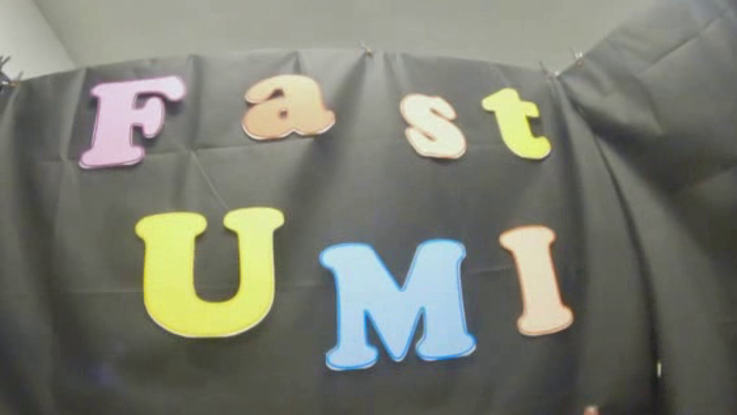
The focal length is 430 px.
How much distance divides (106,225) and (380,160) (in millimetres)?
747

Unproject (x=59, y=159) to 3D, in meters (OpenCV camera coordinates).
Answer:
(-0.833, -0.190, 0.928)

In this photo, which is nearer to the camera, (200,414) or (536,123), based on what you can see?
(200,414)

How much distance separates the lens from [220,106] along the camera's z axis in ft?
3.754

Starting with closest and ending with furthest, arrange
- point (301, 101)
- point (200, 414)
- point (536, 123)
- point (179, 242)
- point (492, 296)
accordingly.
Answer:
point (200, 414), point (179, 242), point (492, 296), point (301, 101), point (536, 123)

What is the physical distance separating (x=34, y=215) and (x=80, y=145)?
0.270m

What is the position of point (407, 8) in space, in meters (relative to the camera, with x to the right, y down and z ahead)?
(0.347, -1.392, 2.356)

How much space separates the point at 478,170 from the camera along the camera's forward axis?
1227mm

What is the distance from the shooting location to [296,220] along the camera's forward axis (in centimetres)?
100.8

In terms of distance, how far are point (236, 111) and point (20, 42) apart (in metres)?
1.531

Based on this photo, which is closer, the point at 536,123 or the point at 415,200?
the point at 415,200

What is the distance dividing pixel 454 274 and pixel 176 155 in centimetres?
80.8

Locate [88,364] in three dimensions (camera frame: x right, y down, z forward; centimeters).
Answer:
(-60.8, 39.5, 71.3)

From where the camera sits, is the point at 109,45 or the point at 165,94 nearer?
the point at 165,94

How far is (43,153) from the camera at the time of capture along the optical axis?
923 millimetres

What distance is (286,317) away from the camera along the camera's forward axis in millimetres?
892

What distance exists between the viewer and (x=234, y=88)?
1.196 meters

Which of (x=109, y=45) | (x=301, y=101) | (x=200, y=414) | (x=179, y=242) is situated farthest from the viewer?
(x=109, y=45)

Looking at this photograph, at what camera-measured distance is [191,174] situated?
3.296 feet

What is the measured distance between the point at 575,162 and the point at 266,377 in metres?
1.223

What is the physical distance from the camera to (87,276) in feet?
2.621

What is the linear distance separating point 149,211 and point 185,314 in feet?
1.026

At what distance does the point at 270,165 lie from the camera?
3.512 ft
